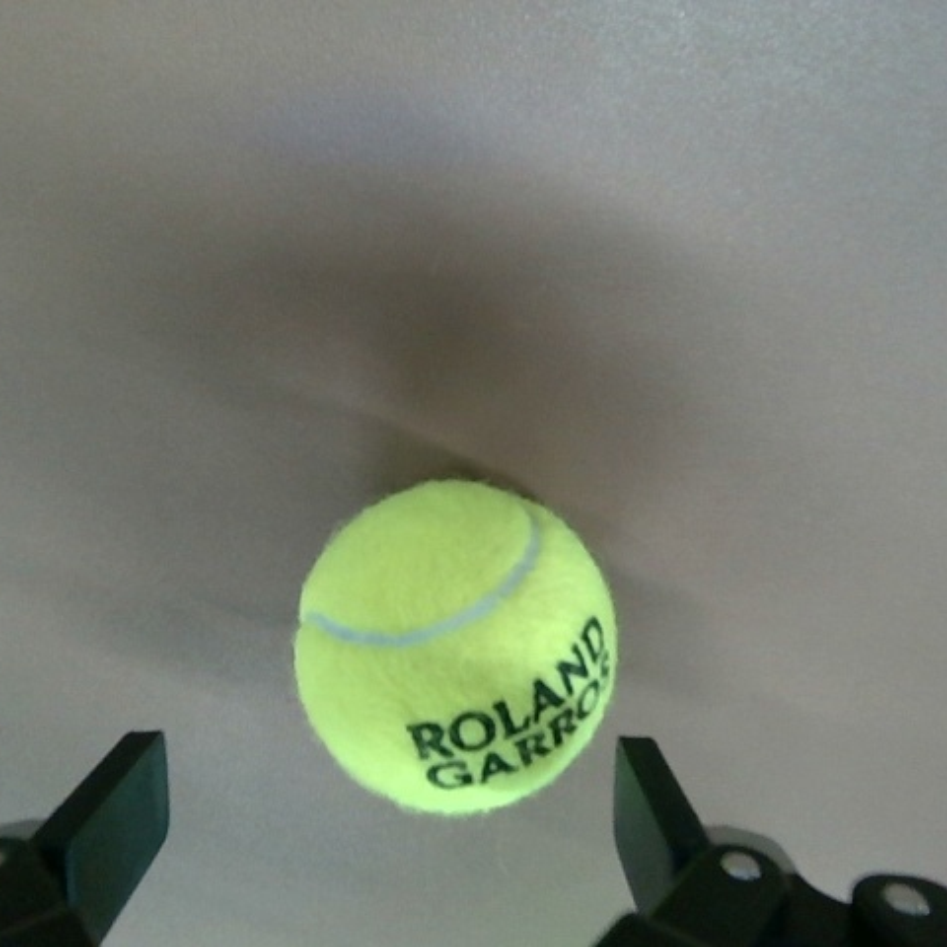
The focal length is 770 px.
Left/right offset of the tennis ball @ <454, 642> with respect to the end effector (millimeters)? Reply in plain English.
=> To line the gripper up with the tennis ball @ <454, 642>, it needs to move 12 millimeters to the right.
